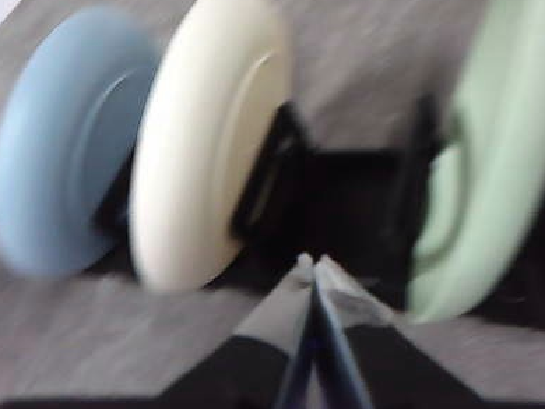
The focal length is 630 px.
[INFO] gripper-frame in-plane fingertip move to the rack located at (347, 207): Right 2.3 centimeters; down 12.3 centimeters.
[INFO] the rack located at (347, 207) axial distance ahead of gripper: 28.7 centimeters.
